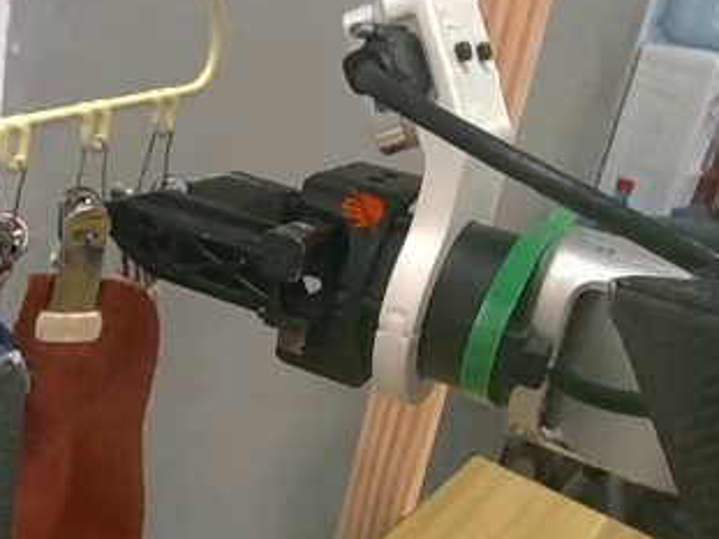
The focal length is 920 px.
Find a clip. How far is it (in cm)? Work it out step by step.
Pixel: (72, 318)
Edge pixels: (66, 341), (81, 189)
Size in pixels = √((81 - 66)² + (341 - 189)²) = 153 px
Actual size ≈ 4.6 cm
Depth = focal length × actual size / size in pixels = 920 × 4.6 / 153 = 27.7 cm
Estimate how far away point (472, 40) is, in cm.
25.0
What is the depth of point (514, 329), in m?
0.238
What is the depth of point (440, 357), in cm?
24.6
